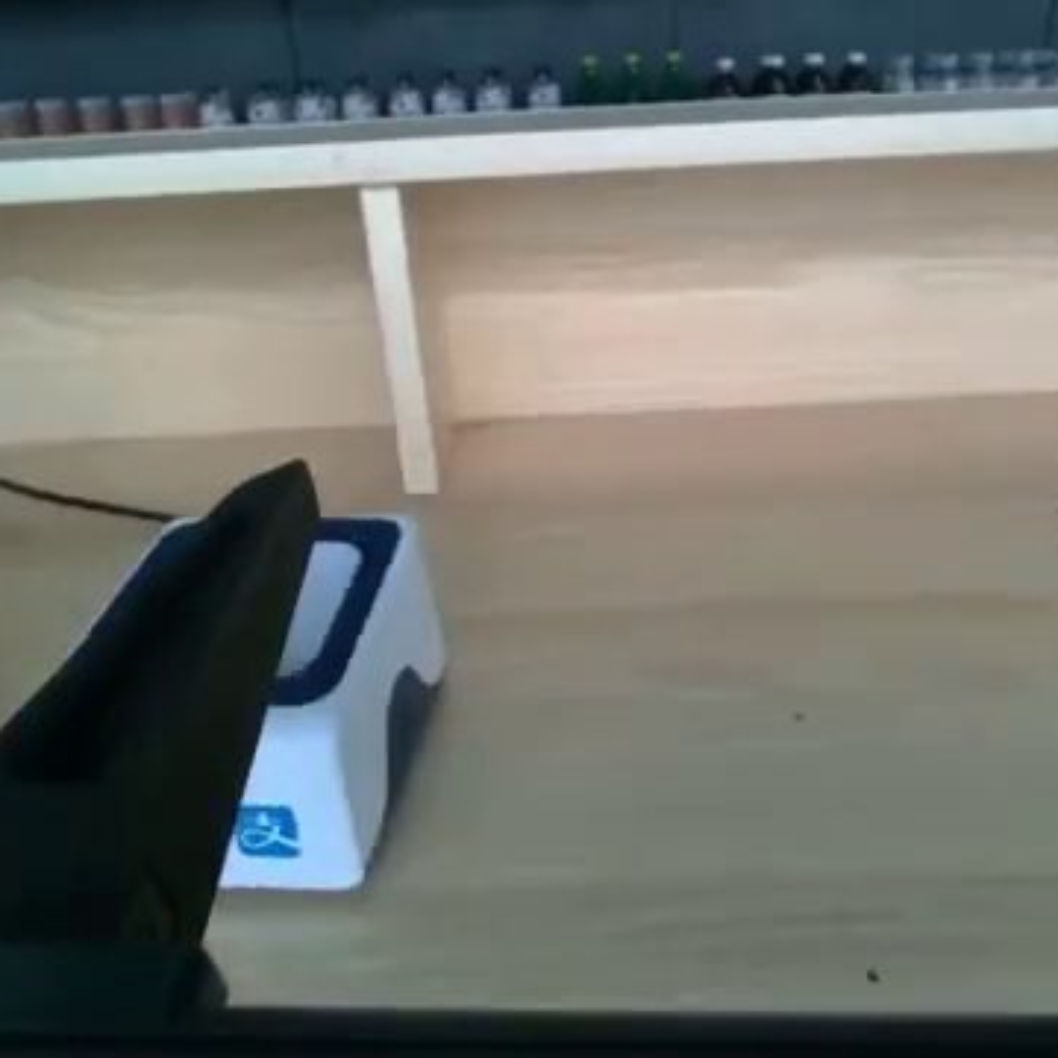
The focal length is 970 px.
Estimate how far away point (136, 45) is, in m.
1.832
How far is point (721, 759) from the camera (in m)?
0.326
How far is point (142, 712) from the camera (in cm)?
8.4
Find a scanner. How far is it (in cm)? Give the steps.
Position in the image: (362, 692)
Opposite edges: (296, 890), (406, 517)
Size in pixels = sqrt((406 - 296)**2 + (890 - 517)**2) = 389 px
Actual size ~ 12.3 cm
Distance from the camera = focal length * actual size / size in pixels = 970 * 12.3 / 389 = 30.7 cm
